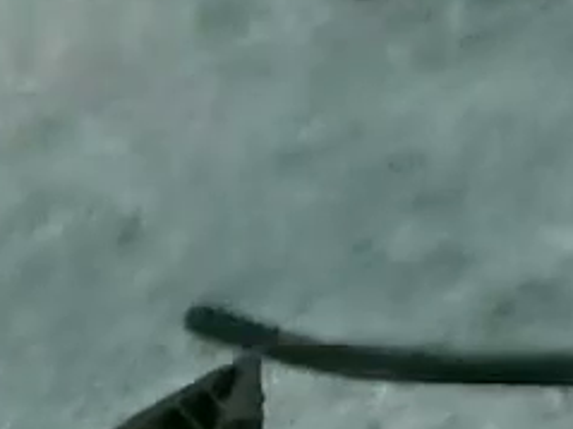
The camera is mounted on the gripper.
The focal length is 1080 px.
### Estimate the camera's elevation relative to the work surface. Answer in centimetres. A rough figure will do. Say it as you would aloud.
seventeen centimetres

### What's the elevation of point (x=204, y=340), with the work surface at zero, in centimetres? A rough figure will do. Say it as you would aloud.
zero centimetres

